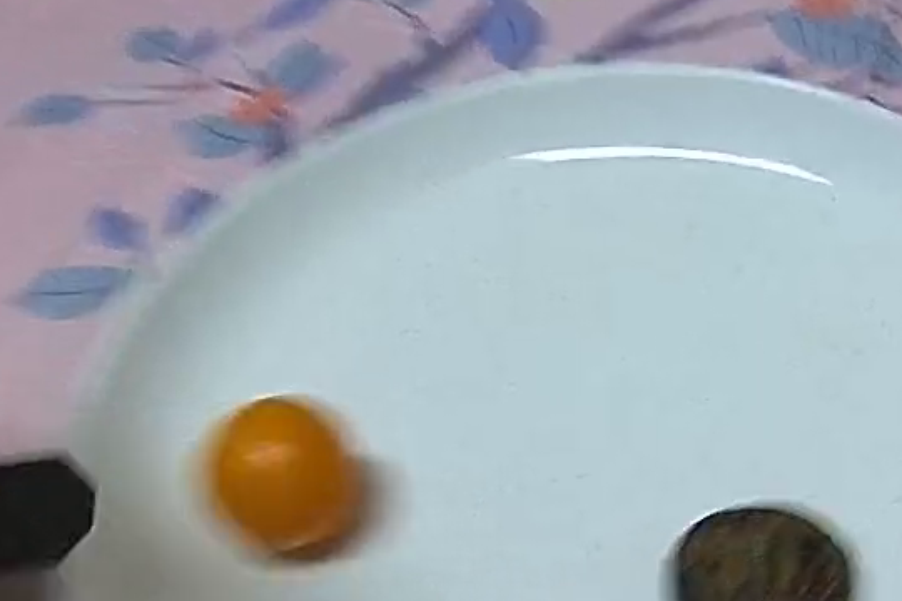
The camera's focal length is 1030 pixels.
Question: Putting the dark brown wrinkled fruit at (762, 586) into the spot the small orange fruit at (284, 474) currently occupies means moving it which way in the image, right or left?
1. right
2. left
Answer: 2.

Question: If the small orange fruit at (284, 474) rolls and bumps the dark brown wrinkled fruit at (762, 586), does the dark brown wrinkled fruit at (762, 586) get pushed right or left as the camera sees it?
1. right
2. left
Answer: 1.

